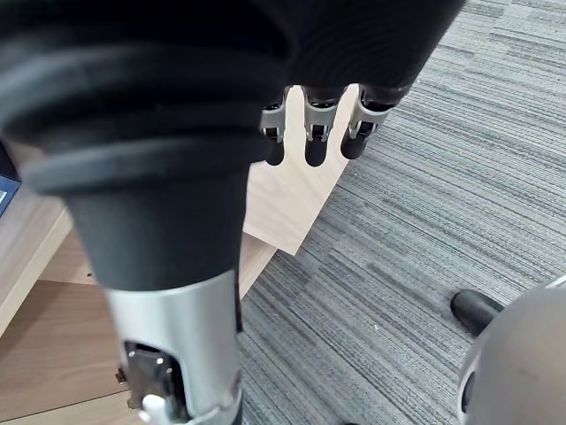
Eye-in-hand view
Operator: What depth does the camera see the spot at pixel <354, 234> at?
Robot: 62.4 cm
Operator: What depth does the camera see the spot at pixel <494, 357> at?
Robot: 18.0 cm
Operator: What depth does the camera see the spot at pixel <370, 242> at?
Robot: 60.3 cm
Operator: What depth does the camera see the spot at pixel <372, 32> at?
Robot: 6.4 cm
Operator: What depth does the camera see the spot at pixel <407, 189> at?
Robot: 59.8 cm
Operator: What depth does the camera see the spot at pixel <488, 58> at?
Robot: 58.8 cm
